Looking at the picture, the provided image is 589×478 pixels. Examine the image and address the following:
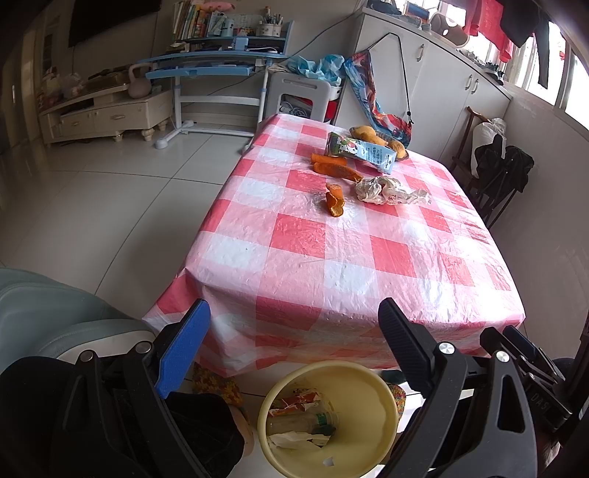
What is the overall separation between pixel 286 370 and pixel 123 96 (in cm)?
178.1

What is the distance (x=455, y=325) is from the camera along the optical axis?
0.636 feet

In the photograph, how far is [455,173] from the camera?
127.0 centimetres

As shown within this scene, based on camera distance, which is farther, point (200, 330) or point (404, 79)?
point (404, 79)

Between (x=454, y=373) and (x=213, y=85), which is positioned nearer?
(x=454, y=373)

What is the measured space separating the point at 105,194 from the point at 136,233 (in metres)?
0.39

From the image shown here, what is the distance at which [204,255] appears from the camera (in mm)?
197

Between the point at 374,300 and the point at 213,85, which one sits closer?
the point at 374,300

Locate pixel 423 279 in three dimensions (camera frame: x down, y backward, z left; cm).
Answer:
(4.7, -23.0, -15.2)

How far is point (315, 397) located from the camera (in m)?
0.41

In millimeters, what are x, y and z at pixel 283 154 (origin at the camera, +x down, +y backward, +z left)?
(-141, -363, 16)

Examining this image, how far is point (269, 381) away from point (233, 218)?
1.454 feet

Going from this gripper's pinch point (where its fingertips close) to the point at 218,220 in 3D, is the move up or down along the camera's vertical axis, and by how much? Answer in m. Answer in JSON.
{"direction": "up", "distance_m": 0.054}

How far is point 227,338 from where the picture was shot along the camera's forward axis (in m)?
0.25

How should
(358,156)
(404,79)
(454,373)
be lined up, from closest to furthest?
(454,373)
(358,156)
(404,79)

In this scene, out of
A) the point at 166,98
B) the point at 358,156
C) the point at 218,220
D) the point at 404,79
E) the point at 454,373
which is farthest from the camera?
the point at 166,98

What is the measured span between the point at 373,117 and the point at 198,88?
3.870ft

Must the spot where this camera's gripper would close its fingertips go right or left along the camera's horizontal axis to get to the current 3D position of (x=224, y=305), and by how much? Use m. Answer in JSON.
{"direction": "left", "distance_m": 0.065}

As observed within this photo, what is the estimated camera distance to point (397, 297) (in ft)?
0.68

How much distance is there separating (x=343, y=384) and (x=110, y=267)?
782mm

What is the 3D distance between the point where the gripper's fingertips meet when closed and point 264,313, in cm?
8.4

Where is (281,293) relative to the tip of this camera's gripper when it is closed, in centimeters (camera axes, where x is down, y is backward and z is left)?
(1.2, -5.8, 0.9)

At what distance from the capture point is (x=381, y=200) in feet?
0.98

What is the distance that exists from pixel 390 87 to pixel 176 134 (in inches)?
54.88

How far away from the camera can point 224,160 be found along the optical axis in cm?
112.5

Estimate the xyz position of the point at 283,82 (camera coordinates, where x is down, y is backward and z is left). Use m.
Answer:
(-0.870, -1.044, 0.052)

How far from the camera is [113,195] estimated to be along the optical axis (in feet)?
2.68
